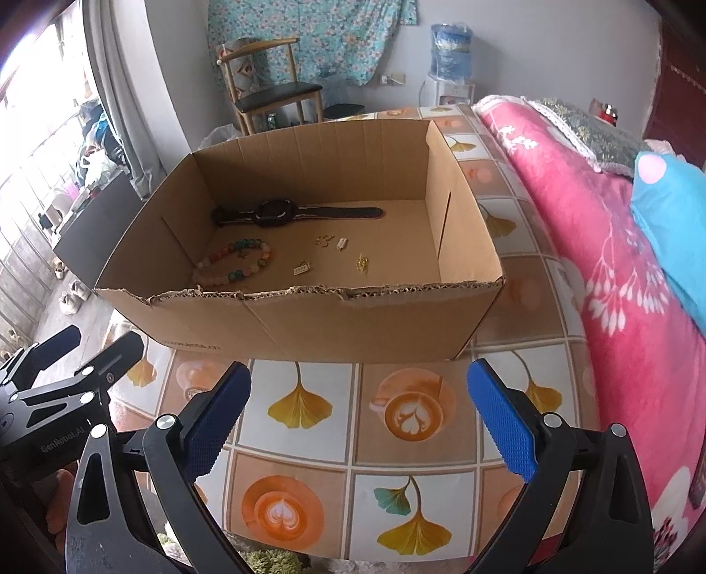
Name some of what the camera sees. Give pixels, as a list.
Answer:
- pink blanket (618, 247)

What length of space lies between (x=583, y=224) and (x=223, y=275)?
1.511ft

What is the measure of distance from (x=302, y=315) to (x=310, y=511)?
0.150 meters

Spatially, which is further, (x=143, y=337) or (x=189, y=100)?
(x=189, y=100)

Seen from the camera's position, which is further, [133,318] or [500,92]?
[500,92]

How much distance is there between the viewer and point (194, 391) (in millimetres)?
207

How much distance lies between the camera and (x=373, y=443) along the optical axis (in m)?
0.179

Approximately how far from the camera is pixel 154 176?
124.6 centimetres

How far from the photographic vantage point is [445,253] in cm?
23.6

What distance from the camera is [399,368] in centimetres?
21.2

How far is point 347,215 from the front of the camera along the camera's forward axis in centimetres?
31.3

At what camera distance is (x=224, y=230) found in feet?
1.076

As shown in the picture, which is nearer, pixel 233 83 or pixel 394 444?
pixel 394 444

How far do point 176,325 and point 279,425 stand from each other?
114 mm

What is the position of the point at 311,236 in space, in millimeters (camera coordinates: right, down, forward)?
(-56, -62, 304)

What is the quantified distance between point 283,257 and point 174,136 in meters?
1.587

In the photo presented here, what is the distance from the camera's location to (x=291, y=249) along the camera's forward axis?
294mm

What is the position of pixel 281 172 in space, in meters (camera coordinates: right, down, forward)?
(-0.097, -0.145, 0.301)
